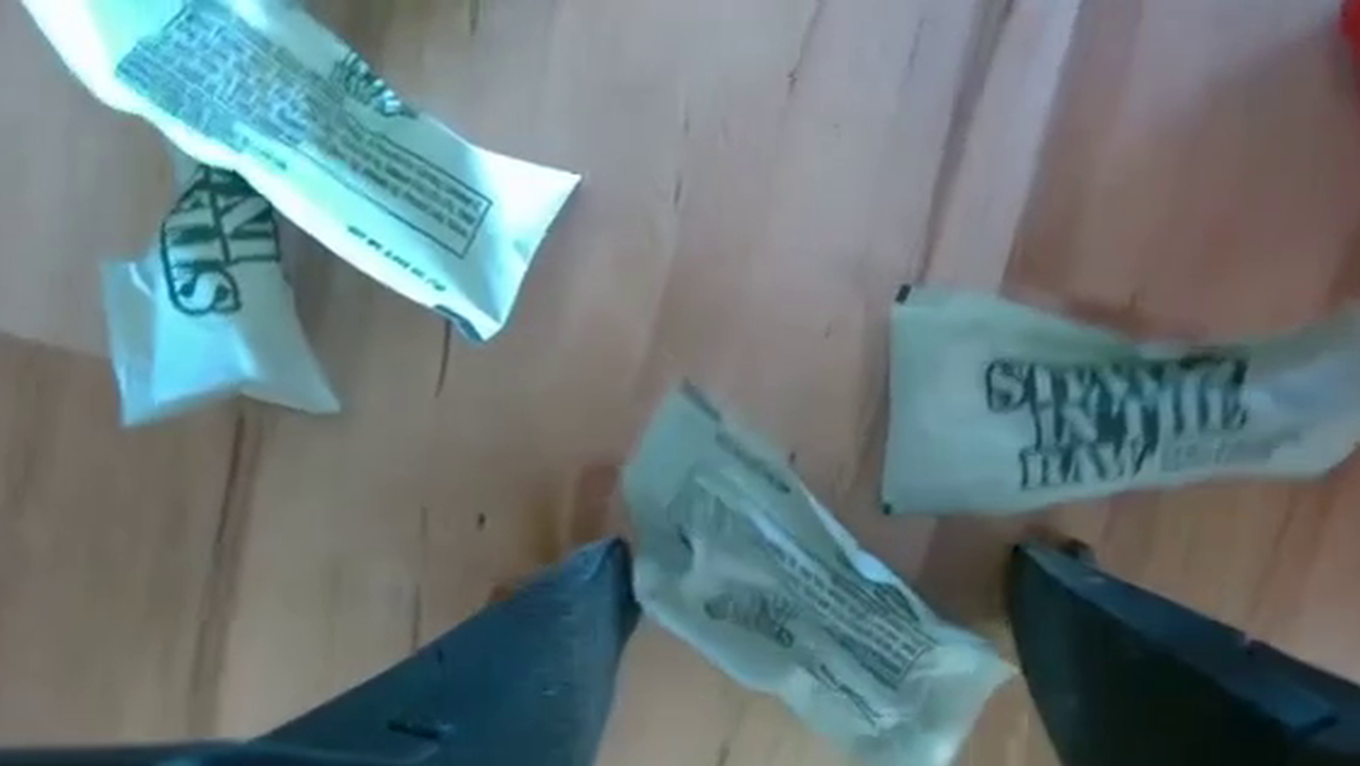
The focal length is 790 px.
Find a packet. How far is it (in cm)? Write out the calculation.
Pixel: (762, 582)
Edge pixels: (628, 464), (963, 740)
Size in the image = √((963 - 628)² + (740 - 464)²) = 434 px
True size ≈ 5.8 cm
Distance = focal length · true size / size in the image = 790 · 5.8 / 434 = 10.6 cm
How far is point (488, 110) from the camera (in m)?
0.100
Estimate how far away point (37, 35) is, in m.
0.097
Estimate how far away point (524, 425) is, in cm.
10.3
